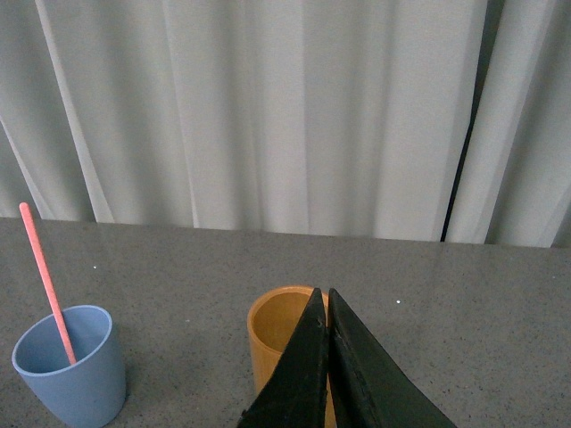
Let me know the depth of point (513,366). In cm, please. 39.3
Check which of point (319,326) and point (232,143) is farther from the camera. point (232,143)
Report the depth value at point (279,410). In cm, please. 5.9
is point (318,267) more distant from the lens than point (333,383)
Write 1 for yes and 0 for no. 1
Point (98,220) is how far from the camera? In cm, please. 70.0
Point (319,326) from point (333,383), distance? In cm, please. 1.4
